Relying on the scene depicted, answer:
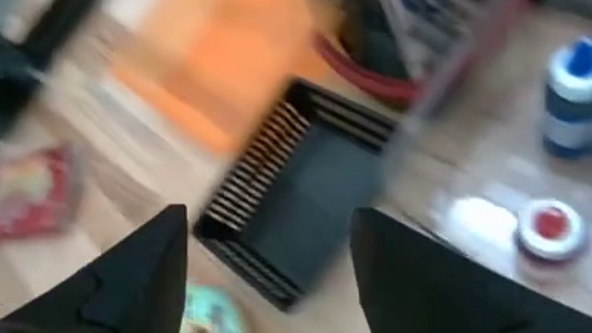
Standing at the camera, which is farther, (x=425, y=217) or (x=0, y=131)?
(x=0, y=131)

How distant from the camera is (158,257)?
0.08m

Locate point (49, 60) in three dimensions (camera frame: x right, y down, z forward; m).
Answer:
(-0.340, -0.146, 0.641)

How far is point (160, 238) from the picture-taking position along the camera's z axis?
0.282 ft

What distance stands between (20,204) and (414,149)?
17.30 inches

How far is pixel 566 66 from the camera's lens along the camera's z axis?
291 millimetres

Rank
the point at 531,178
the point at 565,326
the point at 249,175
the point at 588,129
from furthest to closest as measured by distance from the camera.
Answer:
the point at 249,175 → the point at 531,178 → the point at 588,129 → the point at 565,326

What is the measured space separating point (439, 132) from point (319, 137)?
98mm

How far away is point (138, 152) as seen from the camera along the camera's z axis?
524mm

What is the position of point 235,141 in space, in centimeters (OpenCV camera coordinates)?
(-6.0, -2.4, 47.8)

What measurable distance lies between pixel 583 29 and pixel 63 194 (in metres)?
0.51

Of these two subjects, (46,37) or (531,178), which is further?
(46,37)

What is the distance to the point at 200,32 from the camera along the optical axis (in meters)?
0.55

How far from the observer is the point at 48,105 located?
2.013 ft

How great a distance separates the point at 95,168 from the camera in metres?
0.54

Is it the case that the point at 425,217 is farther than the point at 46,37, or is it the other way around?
the point at 46,37

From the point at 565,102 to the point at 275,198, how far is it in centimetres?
22.9

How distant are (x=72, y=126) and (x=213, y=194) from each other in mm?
281

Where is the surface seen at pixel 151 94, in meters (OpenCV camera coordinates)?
(-0.151, -0.075, 0.499)

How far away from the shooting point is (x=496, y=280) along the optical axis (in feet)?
0.25

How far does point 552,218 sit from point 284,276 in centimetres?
20.8

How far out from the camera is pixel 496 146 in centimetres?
39.2

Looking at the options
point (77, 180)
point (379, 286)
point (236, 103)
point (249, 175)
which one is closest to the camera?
point (379, 286)
